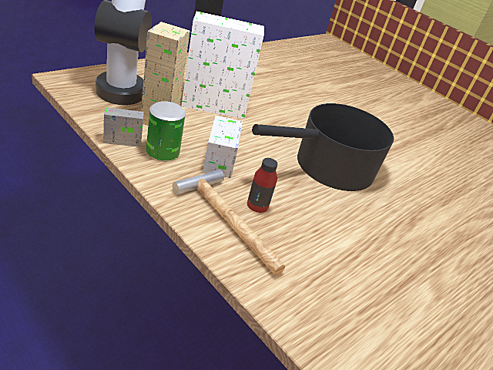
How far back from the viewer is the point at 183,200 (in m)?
0.931

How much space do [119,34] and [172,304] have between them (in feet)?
2.905

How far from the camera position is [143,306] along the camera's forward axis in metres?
1.525

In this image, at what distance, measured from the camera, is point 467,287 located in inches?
35.59

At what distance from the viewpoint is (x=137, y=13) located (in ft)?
3.475

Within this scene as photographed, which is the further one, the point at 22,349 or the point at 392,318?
the point at 22,349

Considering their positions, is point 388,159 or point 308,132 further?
point 388,159

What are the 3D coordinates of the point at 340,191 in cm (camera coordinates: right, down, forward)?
(21.4, 1.5, 106.5)

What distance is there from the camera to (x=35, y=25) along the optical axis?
2984mm

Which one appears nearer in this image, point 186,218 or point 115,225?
point 186,218

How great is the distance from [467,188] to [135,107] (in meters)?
0.861

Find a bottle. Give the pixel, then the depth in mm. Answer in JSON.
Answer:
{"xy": [263, 186], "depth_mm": 908}

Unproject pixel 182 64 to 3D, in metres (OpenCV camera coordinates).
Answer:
(-0.144, -0.270, 1.052)

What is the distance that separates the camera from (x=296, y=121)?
1.280 meters

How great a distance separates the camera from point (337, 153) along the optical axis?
3.330 feet

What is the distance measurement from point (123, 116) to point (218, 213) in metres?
0.293

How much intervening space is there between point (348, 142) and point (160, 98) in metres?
0.487

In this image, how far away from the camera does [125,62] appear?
1117 mm
